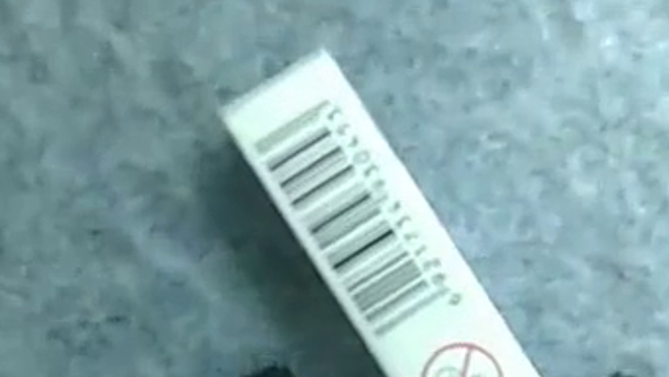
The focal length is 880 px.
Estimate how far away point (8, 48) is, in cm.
12.1
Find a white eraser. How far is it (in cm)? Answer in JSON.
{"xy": [393, 277], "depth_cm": 10.7}
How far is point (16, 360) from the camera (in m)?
0.12
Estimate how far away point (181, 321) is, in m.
0.12
